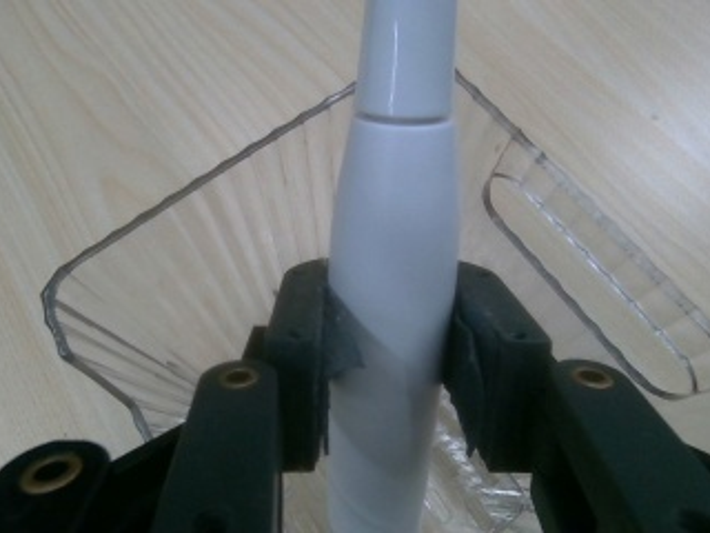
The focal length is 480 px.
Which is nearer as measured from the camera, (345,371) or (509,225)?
(345,371)

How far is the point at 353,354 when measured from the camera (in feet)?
0.298

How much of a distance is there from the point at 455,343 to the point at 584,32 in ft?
0.864

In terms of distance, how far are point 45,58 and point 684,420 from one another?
0.343 m

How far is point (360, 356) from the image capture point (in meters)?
0.091

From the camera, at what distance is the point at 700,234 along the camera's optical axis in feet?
0.740

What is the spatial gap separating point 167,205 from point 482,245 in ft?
0.471

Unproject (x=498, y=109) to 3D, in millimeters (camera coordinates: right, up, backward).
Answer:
(74, 81, -250)

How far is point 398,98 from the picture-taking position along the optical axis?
7.9cm

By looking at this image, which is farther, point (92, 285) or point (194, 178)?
point (194, 178)

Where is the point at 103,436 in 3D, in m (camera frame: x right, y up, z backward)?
(-0.093, -0.063, -0.174)

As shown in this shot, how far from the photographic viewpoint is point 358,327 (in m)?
0.090

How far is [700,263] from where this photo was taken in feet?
0.717

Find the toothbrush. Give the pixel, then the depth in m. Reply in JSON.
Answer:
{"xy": [393, 254], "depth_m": 0.084}

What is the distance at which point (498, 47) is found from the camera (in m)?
0.269

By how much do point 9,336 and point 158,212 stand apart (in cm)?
7.7

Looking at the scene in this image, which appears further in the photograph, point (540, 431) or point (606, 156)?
point (606, 156)

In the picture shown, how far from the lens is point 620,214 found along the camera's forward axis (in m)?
0.228
